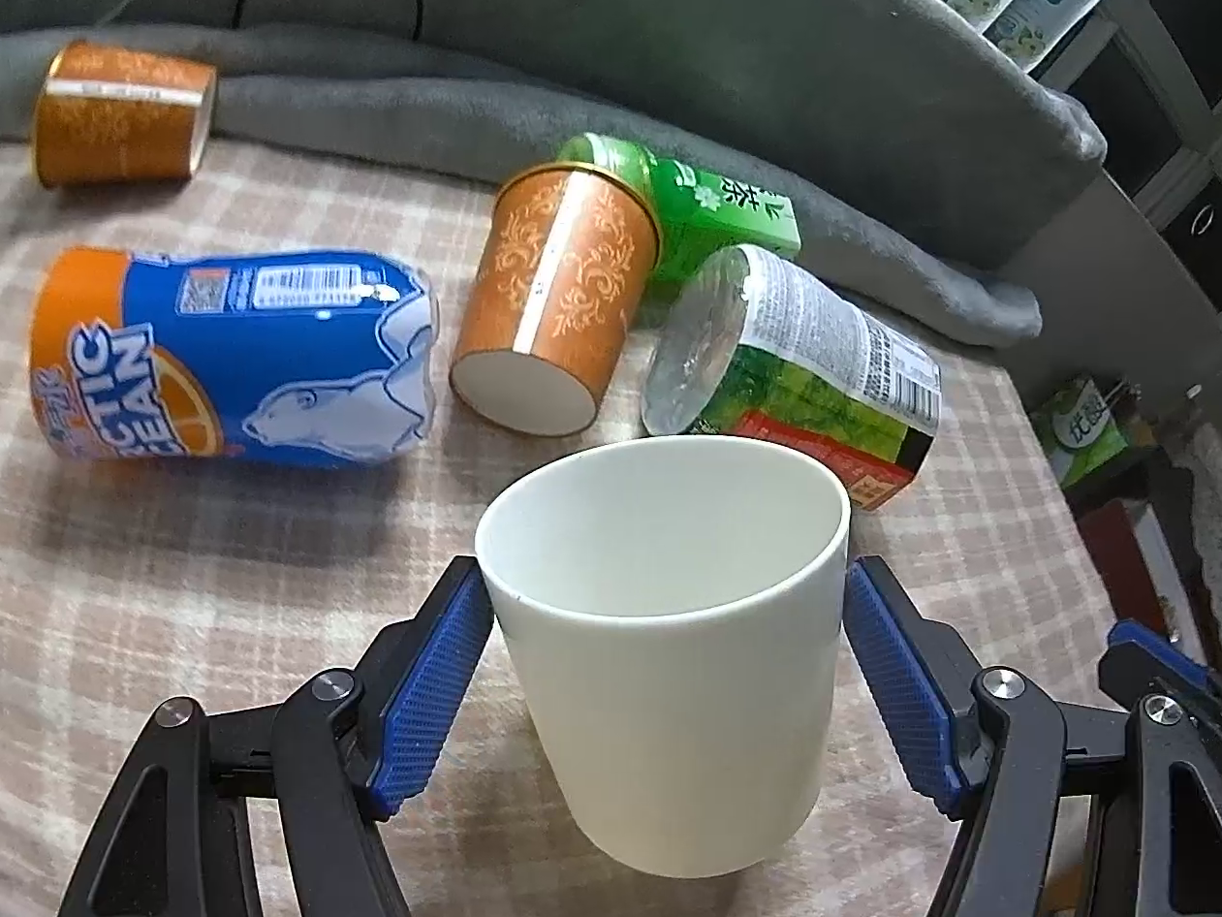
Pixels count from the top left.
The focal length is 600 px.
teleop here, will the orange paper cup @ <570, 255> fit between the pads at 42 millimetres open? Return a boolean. False
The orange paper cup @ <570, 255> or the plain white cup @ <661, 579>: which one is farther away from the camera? The orange paper cup
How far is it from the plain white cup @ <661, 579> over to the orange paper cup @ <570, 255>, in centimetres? 10.7 centimetres
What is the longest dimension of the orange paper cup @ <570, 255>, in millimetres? 100 millimetres
